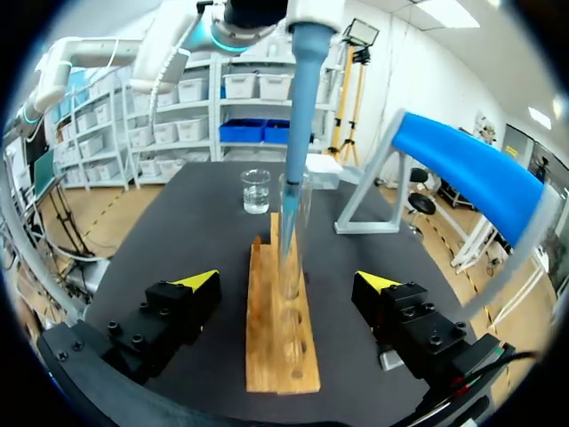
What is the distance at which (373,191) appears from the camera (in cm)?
56.1

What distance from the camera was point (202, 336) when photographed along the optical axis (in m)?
0.186

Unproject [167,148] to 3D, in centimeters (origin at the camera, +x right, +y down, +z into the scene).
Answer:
(-130.8, -64.3, 165.3)

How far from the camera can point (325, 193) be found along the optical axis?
1.716 ft

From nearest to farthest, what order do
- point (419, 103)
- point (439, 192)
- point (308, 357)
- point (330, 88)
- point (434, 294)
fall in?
point (308, 357)
point (434, 294)
point (330, 88)
point (419, 103)
point (439, 192)

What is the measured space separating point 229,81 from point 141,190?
1.691 meters

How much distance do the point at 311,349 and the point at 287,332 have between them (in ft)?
0.088

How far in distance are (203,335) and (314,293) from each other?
0.576 ft

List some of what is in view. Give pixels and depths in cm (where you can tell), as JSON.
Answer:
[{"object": "test tube", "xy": [294, 241], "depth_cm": 12.9}, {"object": "rack", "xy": [280, 339], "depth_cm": 13.3}, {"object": "glass beaker", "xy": [257, 189]}]

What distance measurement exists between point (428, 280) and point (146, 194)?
249.6 cm

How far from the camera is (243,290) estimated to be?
0.260 m

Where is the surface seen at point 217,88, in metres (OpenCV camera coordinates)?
(-0.657, -1.099, 1.391)

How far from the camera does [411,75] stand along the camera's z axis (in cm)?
172.3

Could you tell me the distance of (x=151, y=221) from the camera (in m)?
0.357

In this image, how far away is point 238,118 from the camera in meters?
1.989

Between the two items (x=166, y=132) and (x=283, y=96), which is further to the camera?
(x=166, y=132)

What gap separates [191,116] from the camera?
191.0 centimetres

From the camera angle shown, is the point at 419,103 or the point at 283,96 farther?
the point at 419,103
